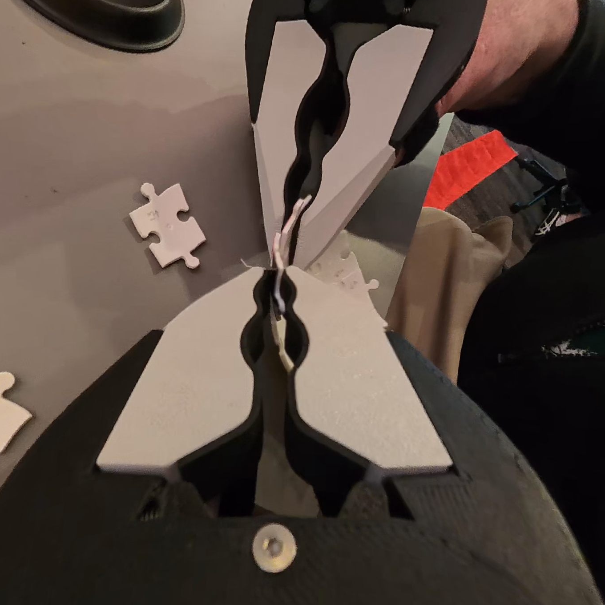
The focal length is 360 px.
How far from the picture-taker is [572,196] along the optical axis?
2431mm

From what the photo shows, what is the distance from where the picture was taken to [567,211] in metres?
2.437

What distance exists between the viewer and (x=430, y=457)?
67 millimetres

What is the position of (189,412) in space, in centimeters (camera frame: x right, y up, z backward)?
(-2.3, -2.2, -7.1)

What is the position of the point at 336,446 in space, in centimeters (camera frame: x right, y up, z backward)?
(0.6, -2.6, -6.7)

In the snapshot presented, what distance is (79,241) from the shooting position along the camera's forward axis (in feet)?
0.423

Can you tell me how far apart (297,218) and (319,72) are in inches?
2.24

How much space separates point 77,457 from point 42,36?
0.569 ft

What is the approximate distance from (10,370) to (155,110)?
0.129 meters

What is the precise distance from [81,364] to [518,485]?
127mm

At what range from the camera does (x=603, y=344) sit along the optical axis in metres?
0.223

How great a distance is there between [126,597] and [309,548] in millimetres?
24

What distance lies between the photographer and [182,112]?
17.4 centimetres

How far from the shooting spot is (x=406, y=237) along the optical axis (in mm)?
269

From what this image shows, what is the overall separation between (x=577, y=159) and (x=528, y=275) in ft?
0.275

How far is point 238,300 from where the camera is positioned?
0.105 meters

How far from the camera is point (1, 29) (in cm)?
13.0

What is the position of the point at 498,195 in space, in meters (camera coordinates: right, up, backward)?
(1.181, 0.658, -2.291)
